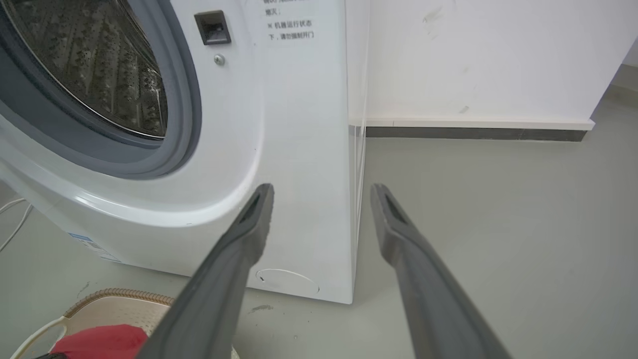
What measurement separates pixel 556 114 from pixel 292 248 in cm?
88.1

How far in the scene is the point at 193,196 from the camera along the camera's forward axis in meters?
0.339

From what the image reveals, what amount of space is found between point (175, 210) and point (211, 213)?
7.7 cm

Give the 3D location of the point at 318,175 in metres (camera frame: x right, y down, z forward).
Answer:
(0.001, -0.001, 0.236)

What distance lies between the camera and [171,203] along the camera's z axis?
1.189 ft

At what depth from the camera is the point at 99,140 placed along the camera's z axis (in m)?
0.360

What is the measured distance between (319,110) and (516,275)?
0.551 meters

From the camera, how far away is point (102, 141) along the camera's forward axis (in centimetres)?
36.0

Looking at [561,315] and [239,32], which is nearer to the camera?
[239,32]

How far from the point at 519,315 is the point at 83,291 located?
0.933m

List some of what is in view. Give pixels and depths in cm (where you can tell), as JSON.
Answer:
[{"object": "dark skirting strip", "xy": [473, 134], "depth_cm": 80.0}, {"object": "white cord", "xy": [22, 222]}]

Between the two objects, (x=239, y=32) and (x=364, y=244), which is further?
(x=364, y=244)

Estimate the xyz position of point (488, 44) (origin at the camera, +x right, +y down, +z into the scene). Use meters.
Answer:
(0.453, -0.349, 0.628)

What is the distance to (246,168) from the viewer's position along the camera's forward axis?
0.270m

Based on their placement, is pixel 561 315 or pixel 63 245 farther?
pixel 63 245

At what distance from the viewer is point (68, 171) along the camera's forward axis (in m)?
0.363

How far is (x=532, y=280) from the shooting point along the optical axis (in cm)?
46.4

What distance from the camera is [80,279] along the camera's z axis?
0.576 meters
